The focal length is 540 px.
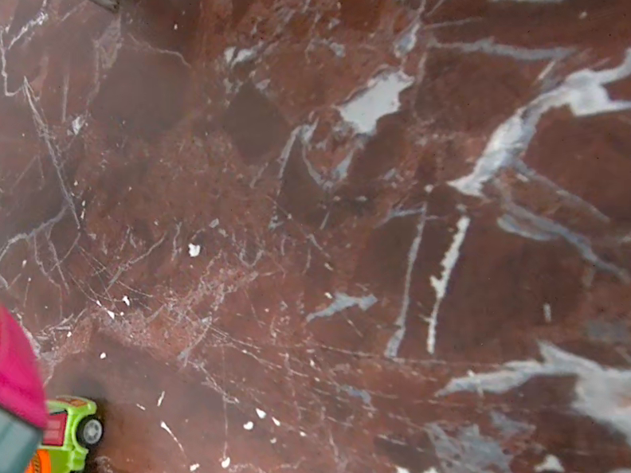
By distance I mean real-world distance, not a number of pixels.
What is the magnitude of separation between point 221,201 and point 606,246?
11.4cm

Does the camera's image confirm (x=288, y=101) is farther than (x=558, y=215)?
Yes

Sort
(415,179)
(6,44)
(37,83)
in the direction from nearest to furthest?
(415,179), (37,83), (6,44)

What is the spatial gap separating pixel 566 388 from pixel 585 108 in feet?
0.191

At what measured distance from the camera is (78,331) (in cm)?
23.3

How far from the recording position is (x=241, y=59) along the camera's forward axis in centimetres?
21.2

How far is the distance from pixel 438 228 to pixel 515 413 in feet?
0.149

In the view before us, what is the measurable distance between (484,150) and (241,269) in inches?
3.13

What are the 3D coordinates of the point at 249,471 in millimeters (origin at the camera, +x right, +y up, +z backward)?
(-21, -69, -166)

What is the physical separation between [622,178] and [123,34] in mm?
220

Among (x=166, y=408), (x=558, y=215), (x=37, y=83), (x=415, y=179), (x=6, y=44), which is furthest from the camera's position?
(x=6, y=44)

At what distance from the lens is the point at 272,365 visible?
171mm

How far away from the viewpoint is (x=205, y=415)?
0.181m

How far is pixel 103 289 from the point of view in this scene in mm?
229

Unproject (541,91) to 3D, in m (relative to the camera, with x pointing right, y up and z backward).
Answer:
(0.050, 0.031, -0.150)

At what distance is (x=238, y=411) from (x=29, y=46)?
286mm

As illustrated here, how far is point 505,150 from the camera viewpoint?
5.94 inches

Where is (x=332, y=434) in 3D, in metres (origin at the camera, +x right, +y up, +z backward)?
(0.003, -0.052, -0.155)

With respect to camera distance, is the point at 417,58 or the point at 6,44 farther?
the point at 6,44

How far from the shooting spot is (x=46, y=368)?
24.0 cm

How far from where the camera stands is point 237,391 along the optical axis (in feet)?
0.577

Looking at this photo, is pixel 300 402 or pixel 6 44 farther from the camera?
pixel 6 44

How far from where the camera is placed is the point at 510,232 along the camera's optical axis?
0.146 meters
